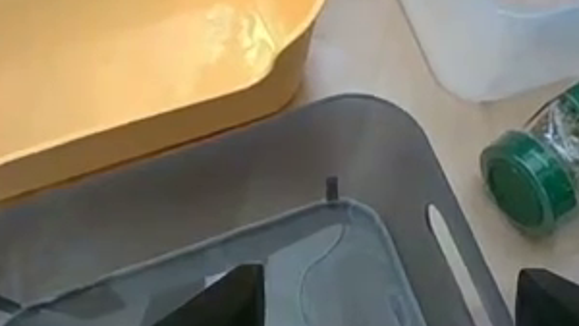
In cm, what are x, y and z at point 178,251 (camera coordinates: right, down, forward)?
(-4.8, 3.9, 27.5)

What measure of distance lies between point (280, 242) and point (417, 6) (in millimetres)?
135

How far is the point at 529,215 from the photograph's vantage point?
9.87 inches

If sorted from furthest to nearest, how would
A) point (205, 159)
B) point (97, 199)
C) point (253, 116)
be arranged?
point (253, 116)
point (97, 199)
point (205, 159)

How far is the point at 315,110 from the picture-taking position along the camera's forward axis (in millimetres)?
210

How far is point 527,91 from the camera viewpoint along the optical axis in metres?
0.29

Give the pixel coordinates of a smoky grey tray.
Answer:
(178, 298)

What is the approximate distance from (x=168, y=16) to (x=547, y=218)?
0.20 metres

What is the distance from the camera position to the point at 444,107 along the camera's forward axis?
0.971ft

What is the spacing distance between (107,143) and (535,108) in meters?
0.19

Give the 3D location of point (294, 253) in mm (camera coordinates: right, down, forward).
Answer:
(2, 40, 272)

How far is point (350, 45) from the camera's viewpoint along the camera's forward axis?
1.024 ft

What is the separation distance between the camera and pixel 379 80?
304 mm

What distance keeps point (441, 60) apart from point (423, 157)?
0.11 m

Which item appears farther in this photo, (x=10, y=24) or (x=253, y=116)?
(x=10, y=24)

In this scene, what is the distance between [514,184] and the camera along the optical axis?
0.25 metres

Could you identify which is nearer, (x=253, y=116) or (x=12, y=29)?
(x=253, y=116)

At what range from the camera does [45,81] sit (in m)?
0.31
